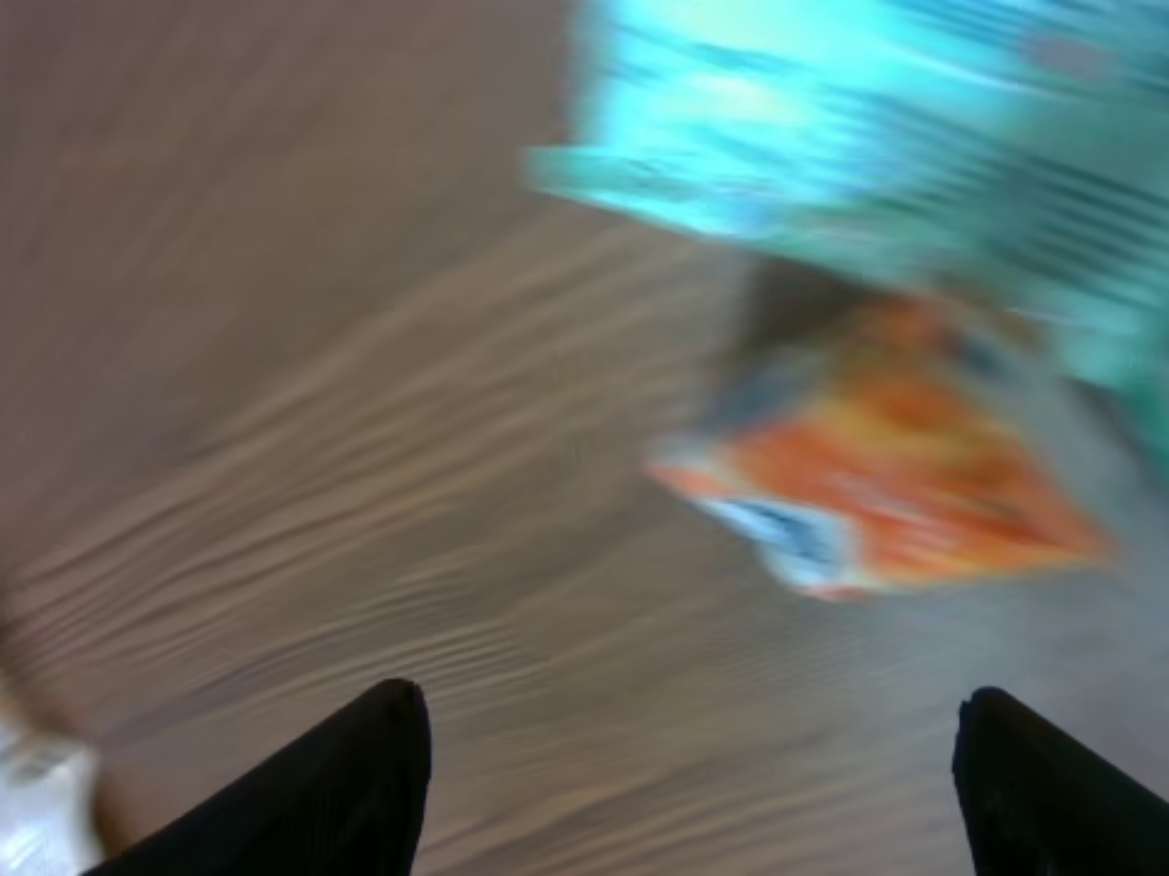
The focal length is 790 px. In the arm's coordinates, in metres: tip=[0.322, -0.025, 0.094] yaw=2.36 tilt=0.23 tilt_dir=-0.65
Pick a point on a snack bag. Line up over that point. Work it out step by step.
Snack bag: pixel (887, 453)
Spot straight below the gripper: (803, 393)
Offset right in the picture ≈ 0.020 m
Offset up in the picture ≈ -0.011 m
Picture right, in the arm's axes = (cos(yaw), sin(yaw)) = (cos(2.36), sin(2.36)) = (-0.710, 0.704)
Picture up, in the arm's axes = (-sin(yaw), cos(yaw)) = (-0.704, -0.710)
Move = offset right × picture right + offset up × picture up = 0.020 × (-0.710, 0.704) + (-0.011) × (-0.704, -0.710) = (-0.006, 0.022) m
Goal = tip + move = (0.322, -0.025) + (-0.006, 0.022) = (0.316, -0.003) m
Length of the move = √((-0.006)² + 0.022²) = 0.023 m
Already lined up (within 0.02 m)? 0.023 ≥ 0.02, so no
